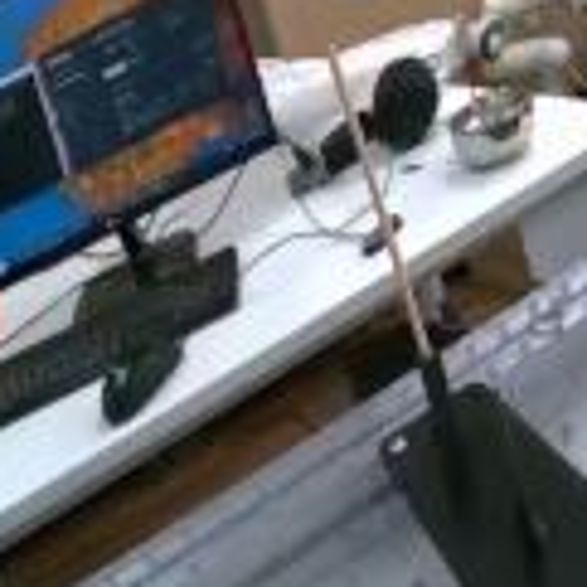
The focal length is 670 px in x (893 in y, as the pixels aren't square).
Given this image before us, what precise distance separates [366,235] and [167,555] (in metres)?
0.47

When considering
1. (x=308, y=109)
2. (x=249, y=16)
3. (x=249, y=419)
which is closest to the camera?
(x=308, y=109)

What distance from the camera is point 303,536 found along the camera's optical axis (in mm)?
368

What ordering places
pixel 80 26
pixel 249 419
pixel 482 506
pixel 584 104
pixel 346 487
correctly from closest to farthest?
pixel 482 506, pixel 346 487, pixel 584 104, pixel 80 26, pixel 249 419

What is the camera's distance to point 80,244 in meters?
1.02

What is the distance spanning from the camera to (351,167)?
41.46 inches

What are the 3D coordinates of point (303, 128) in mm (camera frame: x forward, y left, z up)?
(1096, -16, 208)

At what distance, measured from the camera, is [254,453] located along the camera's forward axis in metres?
1.99

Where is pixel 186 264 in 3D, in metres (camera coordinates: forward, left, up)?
(0.986, 0.158, 0.034)

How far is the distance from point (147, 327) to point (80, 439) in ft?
0.53

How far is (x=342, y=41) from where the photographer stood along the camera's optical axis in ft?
8.45

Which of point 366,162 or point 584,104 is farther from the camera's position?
point 584,104

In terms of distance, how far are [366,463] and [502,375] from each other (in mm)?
90

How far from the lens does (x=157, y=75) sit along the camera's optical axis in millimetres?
984

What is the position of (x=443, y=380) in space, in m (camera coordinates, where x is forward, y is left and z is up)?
(0.353, -0.079, -0.034)

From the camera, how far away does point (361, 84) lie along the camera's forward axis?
1.11 meters

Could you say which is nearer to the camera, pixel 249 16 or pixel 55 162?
pixel 55 162

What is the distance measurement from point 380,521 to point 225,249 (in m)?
0.63

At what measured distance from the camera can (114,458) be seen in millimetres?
690

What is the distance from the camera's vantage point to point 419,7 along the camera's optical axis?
8.674 feet

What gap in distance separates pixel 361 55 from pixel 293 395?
1.07 m

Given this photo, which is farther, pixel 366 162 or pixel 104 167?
pixel 104 167

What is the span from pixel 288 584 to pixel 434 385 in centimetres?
10.6
